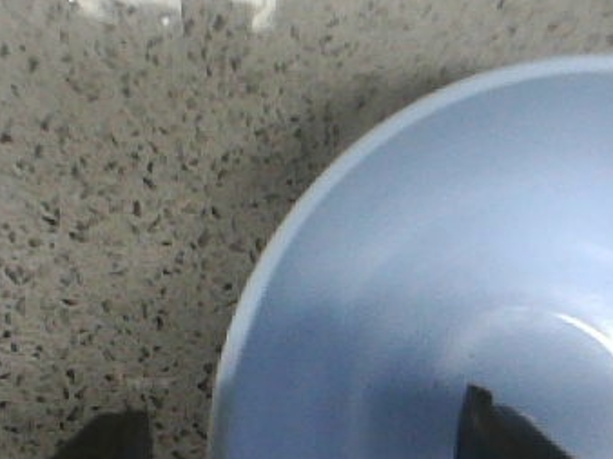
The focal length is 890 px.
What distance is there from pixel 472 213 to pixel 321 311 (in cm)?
3.9

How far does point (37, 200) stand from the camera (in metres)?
0.195

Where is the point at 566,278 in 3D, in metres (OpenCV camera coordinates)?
(0.057, 0.011, 0.195)

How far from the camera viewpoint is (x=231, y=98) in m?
0.203

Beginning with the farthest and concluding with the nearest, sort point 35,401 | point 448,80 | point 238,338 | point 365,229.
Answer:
point 448,80, point 35,401, point 365,229, point 238,338

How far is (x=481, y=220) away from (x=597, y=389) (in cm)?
4.8

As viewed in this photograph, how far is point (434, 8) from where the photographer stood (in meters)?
0.210

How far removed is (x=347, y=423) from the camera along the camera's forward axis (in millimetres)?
185

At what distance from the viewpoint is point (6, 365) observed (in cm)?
18.9

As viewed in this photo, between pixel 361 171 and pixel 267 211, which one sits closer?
pixel 361 171

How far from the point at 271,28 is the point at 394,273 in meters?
0.065

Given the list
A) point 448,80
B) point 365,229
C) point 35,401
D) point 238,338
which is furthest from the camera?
point 448,80

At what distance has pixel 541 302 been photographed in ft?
0.643

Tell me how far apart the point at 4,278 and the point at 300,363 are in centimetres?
7.0

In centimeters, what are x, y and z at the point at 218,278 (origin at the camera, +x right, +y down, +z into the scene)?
(-1.9, 1.1, 19.6)

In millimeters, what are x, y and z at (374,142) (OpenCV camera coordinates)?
(11, -14, 146)

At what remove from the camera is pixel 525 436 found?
0.343 feet

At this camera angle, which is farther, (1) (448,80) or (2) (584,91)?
(1) (448,80)

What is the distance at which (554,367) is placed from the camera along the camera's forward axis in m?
0.196

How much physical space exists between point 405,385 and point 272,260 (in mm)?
65

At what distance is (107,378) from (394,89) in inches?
3.60

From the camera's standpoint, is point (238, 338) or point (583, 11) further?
point (583, 11)

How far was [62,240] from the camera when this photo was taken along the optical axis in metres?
0.194
